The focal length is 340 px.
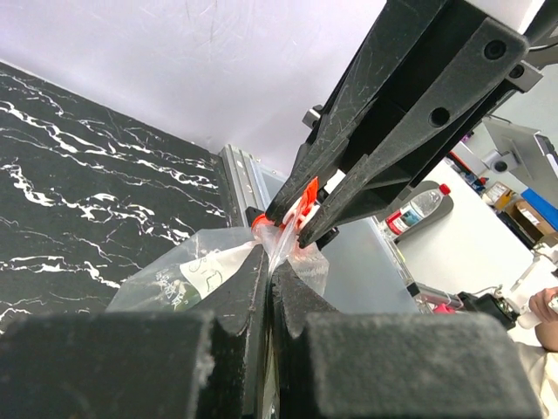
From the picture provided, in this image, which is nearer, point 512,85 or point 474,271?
point 512,85

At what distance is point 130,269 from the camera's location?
1.266 feet

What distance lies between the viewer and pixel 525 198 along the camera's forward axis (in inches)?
80.83

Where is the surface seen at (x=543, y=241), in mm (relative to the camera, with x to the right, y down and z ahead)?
(1523, 166, 1896)

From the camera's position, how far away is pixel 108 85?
58.4 cm

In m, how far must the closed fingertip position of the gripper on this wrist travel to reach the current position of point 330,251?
0.60

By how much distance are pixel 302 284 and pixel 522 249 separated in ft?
7.78

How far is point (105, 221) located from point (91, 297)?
0.348 ft

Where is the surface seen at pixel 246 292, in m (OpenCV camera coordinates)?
(-0.007, 0.022, 0.092)

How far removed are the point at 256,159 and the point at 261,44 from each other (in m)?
0.26

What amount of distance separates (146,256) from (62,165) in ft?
0.52

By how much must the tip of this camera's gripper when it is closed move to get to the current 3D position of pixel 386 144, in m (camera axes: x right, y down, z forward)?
(0.051, -0.048, -0.002)

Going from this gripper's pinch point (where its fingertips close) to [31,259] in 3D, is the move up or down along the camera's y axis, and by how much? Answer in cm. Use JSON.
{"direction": "down", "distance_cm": 2.7}

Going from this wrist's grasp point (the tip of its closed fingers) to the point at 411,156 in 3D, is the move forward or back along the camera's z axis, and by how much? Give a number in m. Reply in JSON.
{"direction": "forward", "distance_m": 0.029}

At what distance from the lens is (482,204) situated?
2.22 m

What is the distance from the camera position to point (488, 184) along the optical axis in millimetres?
2378

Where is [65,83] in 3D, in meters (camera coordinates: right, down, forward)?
(-0.335, -0.207, 0.546)

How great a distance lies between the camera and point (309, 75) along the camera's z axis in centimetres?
67.5

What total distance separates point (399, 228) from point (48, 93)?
0.88 metres

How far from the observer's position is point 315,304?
8.5 cm

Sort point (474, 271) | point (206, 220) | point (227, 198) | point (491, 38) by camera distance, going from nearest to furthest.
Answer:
point (491, 38) → point (206, 220) → point (227, 198) → point (474, 271)

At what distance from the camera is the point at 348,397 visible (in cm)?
2.9

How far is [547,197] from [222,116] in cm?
68.3

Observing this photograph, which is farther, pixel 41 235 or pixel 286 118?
pixel 286 118

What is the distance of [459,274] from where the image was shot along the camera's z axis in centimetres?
216.6

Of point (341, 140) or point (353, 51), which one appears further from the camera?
point (353, 51)

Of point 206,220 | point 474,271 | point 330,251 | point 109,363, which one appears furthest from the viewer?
point 474,271
